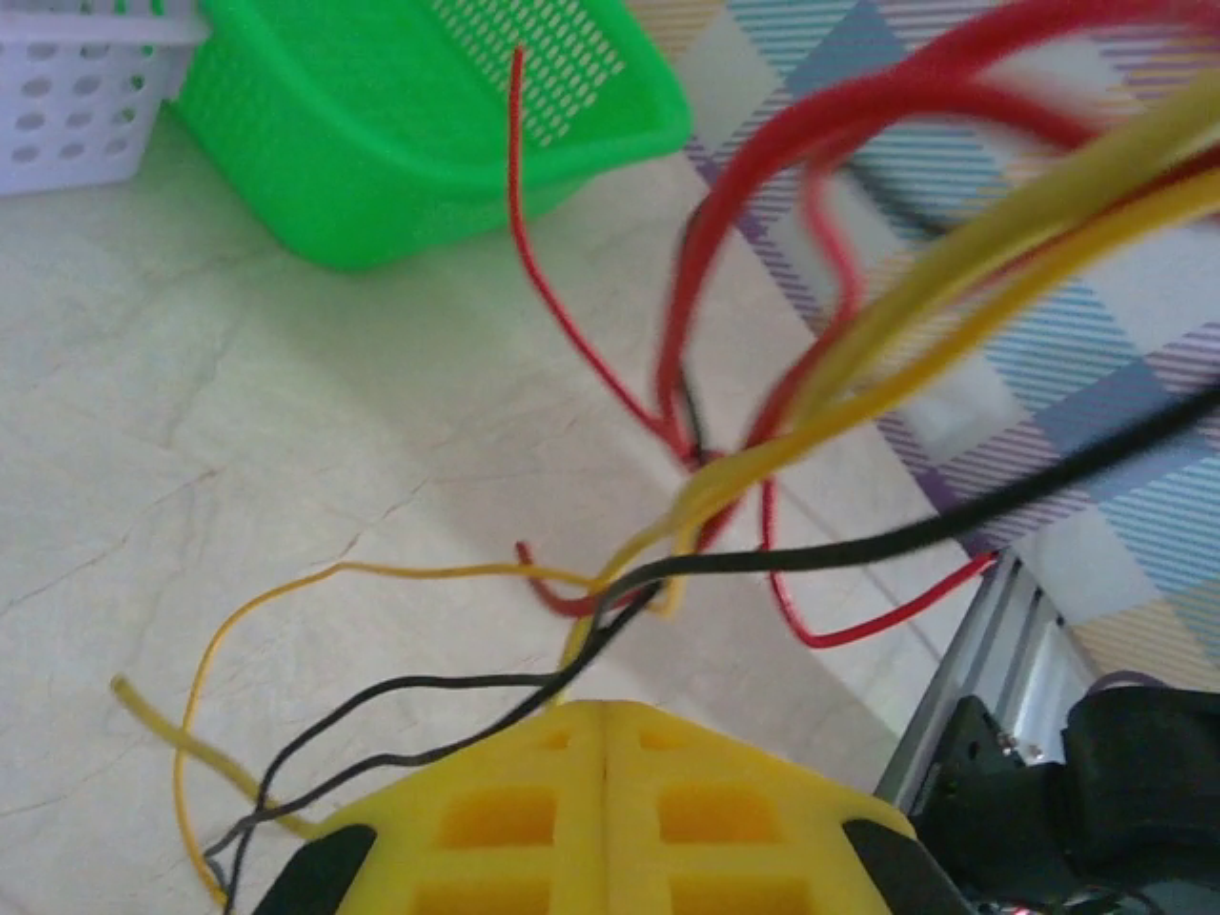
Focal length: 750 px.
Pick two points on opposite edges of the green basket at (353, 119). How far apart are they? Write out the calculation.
Actual size ≈ 23.2 cm
Edge pixels: (195, 134), (687, 134)
Size in the image = 687 - 195 = 492 px
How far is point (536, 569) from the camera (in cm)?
31.3
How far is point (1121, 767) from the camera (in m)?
0.321
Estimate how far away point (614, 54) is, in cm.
42.5
